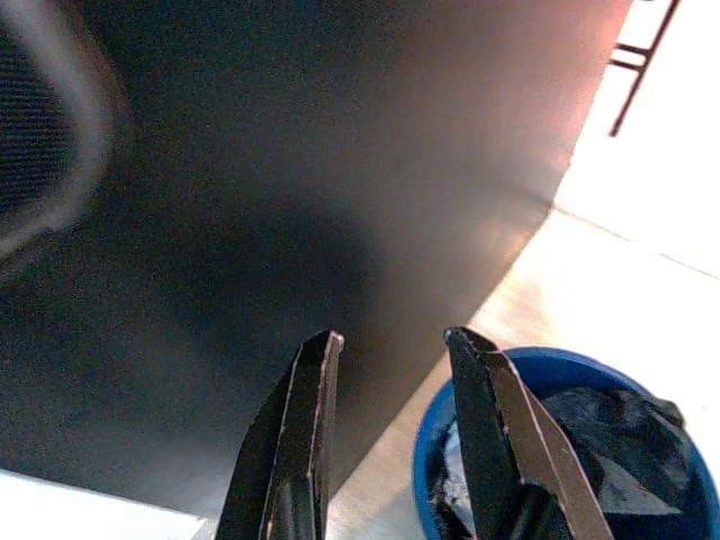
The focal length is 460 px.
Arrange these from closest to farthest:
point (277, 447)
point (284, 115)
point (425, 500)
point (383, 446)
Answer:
point (277, 447), point (284, 115), point (425, 500), point (383, 446)

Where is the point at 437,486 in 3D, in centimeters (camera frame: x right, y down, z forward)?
(9.4, 27.1, 57.4)

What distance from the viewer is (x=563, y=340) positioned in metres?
0.820

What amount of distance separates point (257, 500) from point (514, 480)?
3.8 centimetres

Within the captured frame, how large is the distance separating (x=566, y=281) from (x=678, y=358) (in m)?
0.222

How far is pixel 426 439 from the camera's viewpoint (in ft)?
1.607

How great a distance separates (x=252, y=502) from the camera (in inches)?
2.56

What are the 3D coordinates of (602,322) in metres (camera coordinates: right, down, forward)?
(0.438, 0.097, 0.836)

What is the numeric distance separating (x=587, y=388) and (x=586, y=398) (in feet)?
0.039

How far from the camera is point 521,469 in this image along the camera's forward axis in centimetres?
6.8

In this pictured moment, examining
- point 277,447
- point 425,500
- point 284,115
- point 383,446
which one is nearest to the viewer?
point 277,447

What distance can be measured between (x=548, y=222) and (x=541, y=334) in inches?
10.45

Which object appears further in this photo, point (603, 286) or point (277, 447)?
point (603, 286)

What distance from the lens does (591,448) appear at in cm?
52.8

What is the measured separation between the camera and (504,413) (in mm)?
78

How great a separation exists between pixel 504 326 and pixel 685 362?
1.008ft

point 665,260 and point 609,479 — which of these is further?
point 665,260

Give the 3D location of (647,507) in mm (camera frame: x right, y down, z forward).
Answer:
(309, 259, 498)

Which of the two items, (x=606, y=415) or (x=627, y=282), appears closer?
(x=606, y=415)

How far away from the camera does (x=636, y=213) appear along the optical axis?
961mm

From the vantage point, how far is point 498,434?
76 millimetres

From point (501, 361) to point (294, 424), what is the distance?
0.138ft

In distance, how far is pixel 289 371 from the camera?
0.290 ft
